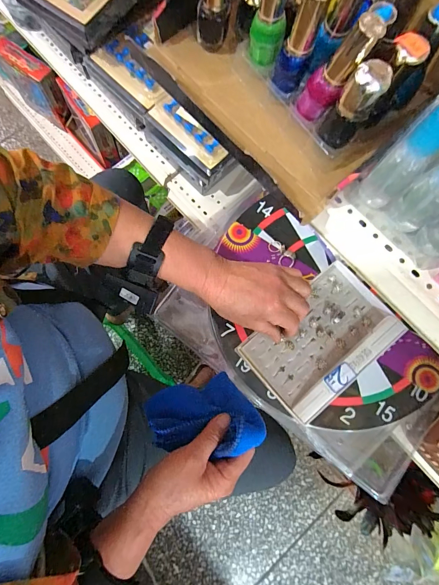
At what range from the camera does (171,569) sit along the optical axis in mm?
871

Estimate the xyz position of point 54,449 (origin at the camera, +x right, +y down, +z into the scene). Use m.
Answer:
(-0.158, 0.149, 0.288)

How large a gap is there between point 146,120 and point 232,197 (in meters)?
0.176

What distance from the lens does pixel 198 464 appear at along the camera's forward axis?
1.027 ft

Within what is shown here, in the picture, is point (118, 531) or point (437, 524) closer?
point (118, 531)

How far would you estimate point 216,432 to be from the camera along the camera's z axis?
0.333 metres

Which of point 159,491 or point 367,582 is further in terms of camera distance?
point 367,582

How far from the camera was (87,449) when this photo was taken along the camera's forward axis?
34.8 cm

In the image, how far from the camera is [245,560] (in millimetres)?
900

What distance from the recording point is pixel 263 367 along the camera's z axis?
407mm

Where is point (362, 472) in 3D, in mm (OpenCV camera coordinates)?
(180, 230, 426)

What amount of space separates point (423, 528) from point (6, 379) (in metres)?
0.809

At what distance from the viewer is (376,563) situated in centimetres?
93.1

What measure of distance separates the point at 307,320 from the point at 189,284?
0.174m

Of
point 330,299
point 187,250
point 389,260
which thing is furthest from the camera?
point 330,299

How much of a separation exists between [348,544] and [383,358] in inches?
31.71

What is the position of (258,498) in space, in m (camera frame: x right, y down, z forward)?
(0.108, 0.601, 0.941)

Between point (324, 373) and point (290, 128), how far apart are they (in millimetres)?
287

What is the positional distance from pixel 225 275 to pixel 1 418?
9.57 inches

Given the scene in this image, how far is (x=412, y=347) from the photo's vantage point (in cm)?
45.7

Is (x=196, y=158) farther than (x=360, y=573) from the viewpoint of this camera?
No

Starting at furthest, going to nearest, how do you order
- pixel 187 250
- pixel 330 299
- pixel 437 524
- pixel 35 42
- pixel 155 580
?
1. pixel 155 580
2. pixel 437 524
3. pixel 35 42
4. pixel 330 299
5. pixel 187 250

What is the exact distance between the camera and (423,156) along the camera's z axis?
236mm
